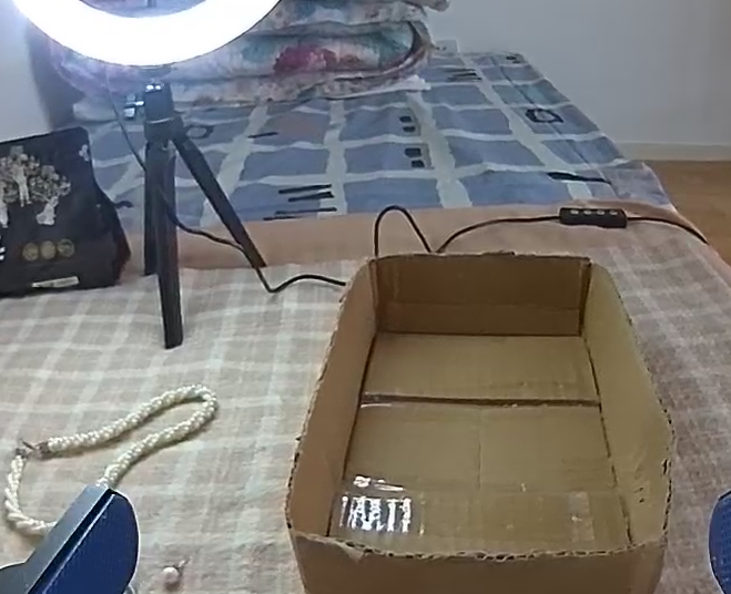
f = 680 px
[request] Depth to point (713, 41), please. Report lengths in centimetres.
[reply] About 159.2 cm
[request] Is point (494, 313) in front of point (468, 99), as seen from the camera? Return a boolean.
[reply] True
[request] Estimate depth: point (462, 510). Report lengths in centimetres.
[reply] About 34.8 cm
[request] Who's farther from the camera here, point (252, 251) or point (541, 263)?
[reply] Point (252, 251)
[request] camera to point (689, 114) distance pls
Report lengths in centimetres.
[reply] About 170.4 cm
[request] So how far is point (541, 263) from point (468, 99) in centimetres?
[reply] About 81.0 cm
